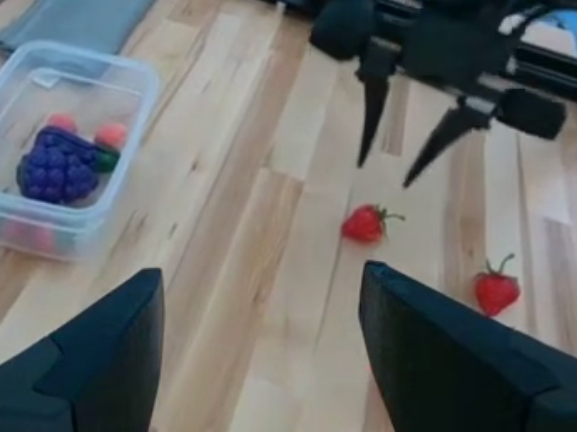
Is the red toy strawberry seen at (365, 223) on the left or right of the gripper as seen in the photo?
Right
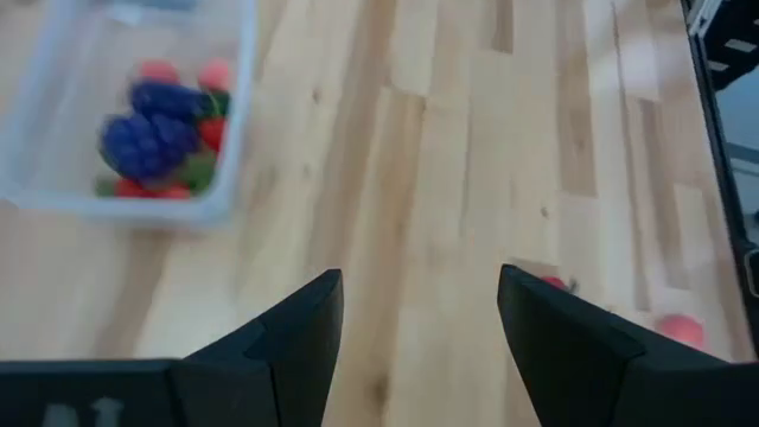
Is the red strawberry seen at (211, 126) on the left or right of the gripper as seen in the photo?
Left
